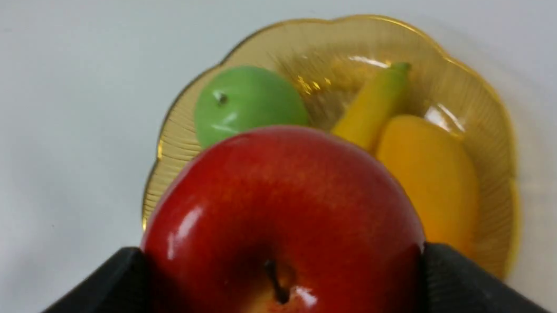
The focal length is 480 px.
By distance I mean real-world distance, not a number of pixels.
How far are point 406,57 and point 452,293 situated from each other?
28.9 cm

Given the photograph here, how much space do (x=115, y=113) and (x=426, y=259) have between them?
393 millimetres

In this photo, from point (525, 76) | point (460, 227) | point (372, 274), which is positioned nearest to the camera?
point (372, 274)

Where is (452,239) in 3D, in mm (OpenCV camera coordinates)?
(95, 46, 265)

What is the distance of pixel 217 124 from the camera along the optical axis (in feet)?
1.105

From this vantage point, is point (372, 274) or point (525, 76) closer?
point (372, 274)

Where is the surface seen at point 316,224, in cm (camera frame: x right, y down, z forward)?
(0.8, 1.5, 10.4)

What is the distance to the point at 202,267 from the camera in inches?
4.14

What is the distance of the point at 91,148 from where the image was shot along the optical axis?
1.440ft

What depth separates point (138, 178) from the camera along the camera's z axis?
1.352 feet

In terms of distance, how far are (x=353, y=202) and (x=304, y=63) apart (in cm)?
29.2

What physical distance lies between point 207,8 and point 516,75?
29.1 cm

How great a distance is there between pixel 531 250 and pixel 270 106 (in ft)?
0.635

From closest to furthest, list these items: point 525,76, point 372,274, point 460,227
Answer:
point 372,274, point 460,227, point 525,76

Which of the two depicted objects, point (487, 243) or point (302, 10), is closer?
point (487, 243)

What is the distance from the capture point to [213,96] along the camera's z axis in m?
0.343

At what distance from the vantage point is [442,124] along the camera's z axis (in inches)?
13.48

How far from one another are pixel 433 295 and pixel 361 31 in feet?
0.986

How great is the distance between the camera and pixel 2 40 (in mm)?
539

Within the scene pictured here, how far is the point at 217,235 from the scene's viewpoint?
0.104m

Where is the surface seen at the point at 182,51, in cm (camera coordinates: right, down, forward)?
(-9.4, -10.2, 46.6)

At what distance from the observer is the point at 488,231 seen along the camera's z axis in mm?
287

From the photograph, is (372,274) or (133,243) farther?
(133,243)
